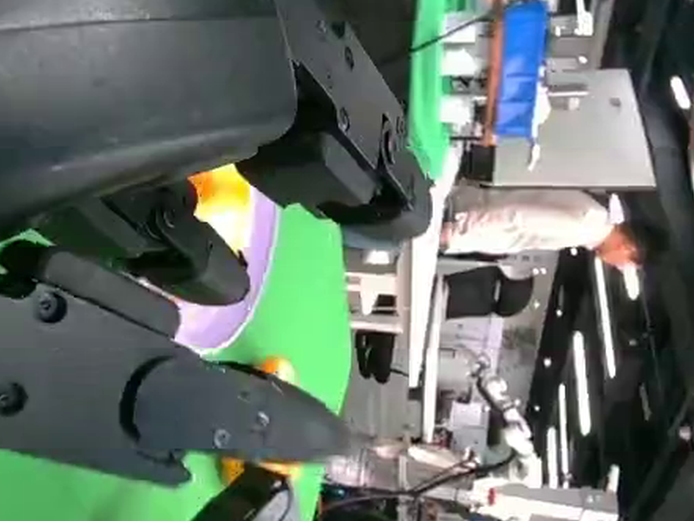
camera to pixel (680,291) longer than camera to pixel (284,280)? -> Yes
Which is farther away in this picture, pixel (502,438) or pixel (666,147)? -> pixel (666,147)
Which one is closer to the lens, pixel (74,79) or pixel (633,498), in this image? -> pixel (74,79)
